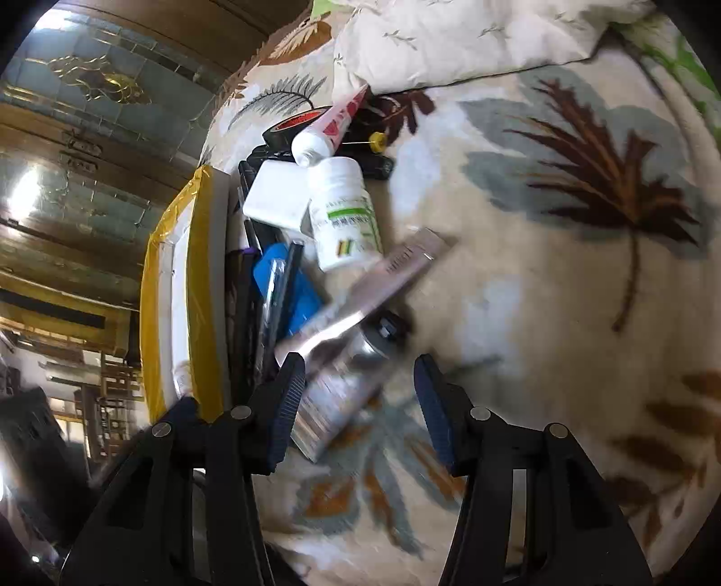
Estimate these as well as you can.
Between the spot at (205,354) and the silver tube at (343,388), the one closer to the camera is the silver tube at (343,388).
In this image, the depth of the spot at (435,368) is roughly 0.103 m.
Ranking the spot at (437,314) and the spot at (127,331) by depth, the farther comes out as the spot at (127,331).
Of the pair the spot at (134,230) and the spot at (488,119), the one farther out is the spot at (134,230).
